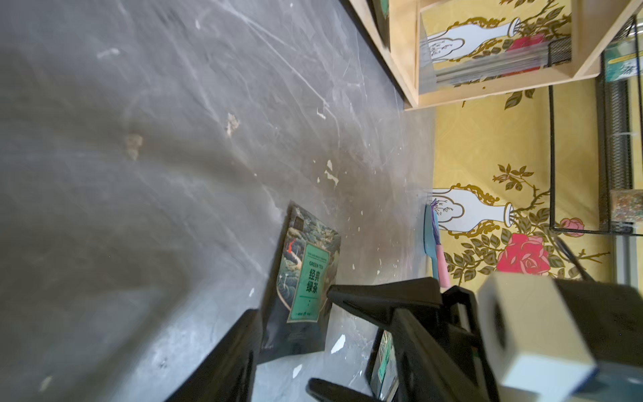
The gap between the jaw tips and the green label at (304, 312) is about 3.1 in.
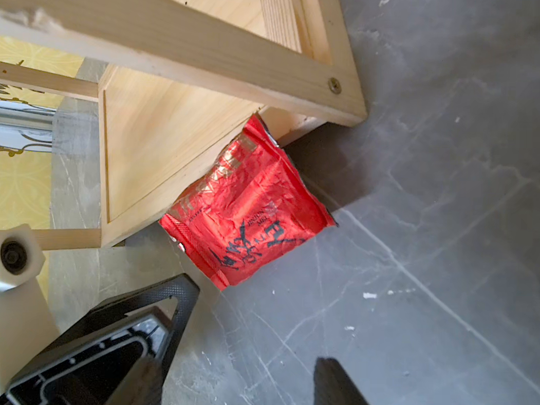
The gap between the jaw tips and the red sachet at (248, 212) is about 3.0 in.
